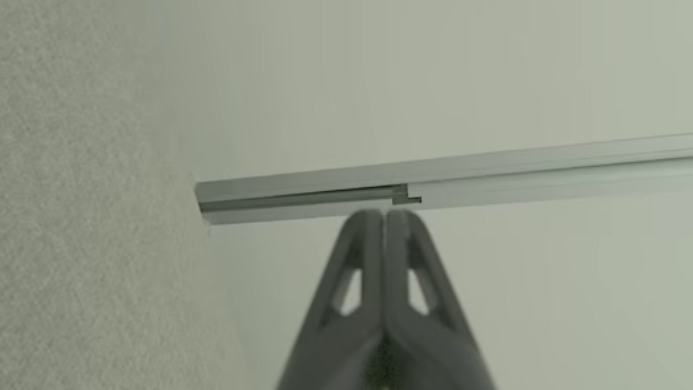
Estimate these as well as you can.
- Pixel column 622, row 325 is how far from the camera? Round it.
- 82 centimeters.
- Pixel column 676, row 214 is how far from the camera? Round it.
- 74 centimeters.
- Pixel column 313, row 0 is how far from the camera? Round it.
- 67 centimeters.
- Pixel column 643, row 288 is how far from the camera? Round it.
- 79 centimeters.
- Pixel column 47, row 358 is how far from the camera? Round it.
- 26 centimeters.
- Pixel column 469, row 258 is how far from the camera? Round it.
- 80 centimeters.
